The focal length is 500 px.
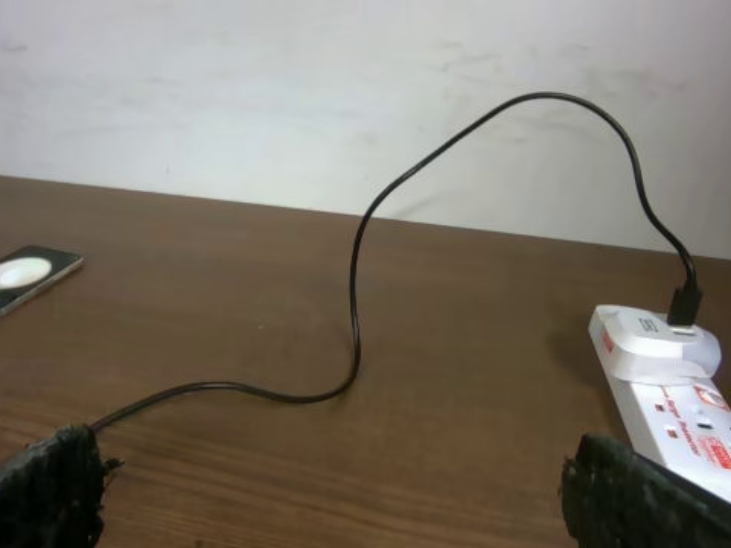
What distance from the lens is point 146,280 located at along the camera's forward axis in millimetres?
460

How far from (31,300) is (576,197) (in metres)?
0.574

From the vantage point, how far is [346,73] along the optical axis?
1.811ft

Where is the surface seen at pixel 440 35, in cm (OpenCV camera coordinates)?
(7.9, -25.1, 52.2)

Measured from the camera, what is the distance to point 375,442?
1.031ft

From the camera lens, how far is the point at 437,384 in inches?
14.44

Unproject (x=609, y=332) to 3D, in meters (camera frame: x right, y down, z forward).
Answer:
(0.169, 0.041, 0.352)

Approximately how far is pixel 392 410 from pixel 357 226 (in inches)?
11.98

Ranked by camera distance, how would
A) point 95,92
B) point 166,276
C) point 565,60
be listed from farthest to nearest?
point 95,92
point 565,60
point 166,276

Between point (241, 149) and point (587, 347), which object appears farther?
point (241, 149)

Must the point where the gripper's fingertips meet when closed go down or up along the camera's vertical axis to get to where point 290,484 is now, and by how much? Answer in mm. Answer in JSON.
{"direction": "down", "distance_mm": 87}

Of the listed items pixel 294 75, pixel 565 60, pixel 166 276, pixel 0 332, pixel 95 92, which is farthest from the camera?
pixel 95 92

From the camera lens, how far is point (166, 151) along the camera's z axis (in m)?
0.623

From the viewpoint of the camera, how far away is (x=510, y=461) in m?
0.311

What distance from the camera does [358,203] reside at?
623mm

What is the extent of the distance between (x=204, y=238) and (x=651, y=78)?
1.639 ft

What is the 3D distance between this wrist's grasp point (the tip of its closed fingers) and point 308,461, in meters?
0.219

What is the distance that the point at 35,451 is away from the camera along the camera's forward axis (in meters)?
0.075

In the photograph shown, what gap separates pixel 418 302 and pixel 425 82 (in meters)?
0.251

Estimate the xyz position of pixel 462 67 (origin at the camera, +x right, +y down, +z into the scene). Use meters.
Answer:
(0.103, -0.221, 0.534)

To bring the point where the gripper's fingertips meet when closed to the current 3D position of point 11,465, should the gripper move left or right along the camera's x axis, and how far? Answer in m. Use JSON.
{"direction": "left", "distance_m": 0.048}

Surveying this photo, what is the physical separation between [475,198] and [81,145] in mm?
516

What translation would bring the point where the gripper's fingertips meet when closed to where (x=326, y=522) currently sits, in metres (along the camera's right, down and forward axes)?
(-0.016, 0.099, 0.169)

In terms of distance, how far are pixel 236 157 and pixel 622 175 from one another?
45.3cm

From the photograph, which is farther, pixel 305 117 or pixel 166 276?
pixel 305 117

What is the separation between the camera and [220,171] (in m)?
0.626

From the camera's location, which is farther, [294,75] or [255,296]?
[294,75]
